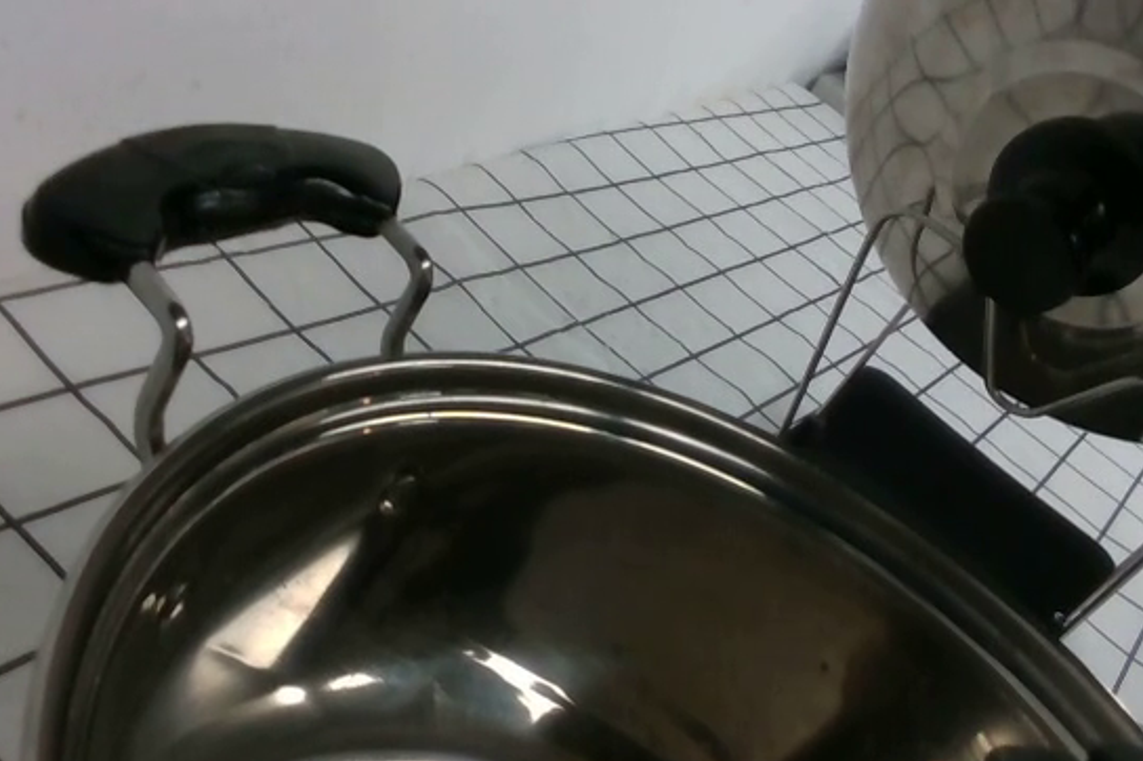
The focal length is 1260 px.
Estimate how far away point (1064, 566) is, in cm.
61.2
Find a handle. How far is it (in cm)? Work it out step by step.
Position in the image: (158, 192)
Endpoints: (197, 126), (217, 238)
Size in the image = sqrt((217 - 197)**2 + (238 - 126)**2) = 114 px
True size ~ 2.1 cm
Depth = focal length * true size / size in the image = 1260 * 2.1 / 114 = 23.2 cm
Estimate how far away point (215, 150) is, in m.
0.227
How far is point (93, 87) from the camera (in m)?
0.428
